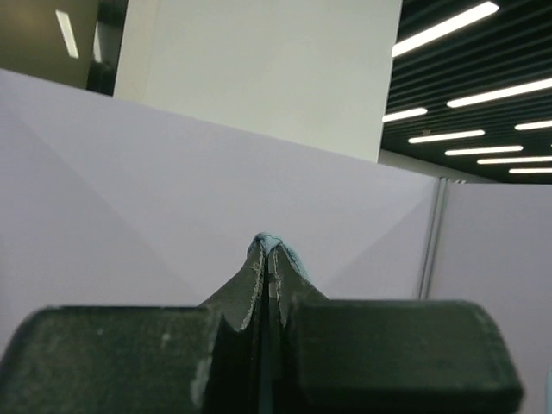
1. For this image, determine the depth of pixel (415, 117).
278.7 cm
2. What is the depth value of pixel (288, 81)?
85.8 cm
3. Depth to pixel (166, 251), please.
76.2 cm
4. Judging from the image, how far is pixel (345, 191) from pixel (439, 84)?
166.8 cm
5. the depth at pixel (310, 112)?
89.6 cm
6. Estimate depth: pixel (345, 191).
92.9 cm
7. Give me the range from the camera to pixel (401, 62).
201.0 cm
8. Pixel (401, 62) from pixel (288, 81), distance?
146.4 cm
